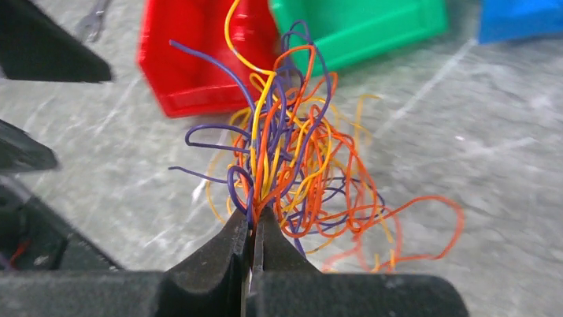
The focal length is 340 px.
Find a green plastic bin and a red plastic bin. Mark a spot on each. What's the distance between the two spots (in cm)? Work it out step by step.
Green plastic bin: pixel (363, 8), depth ≈ 32.4 cm
Red plastic bin: pixel (196, 91), depth ≈ 33.5 cm
Difference in the image plane ≈ 17.8 cm
Depth difference = 33.5 - 32.4 = 1.1 cm
Distance = sqrt(difference in the image plane^2 + depth difference^2) = sqrt(17.8^2 + 1.1^2) = 17.8 cm
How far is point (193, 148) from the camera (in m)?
0.381
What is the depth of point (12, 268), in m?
0.459
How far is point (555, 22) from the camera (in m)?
0.225
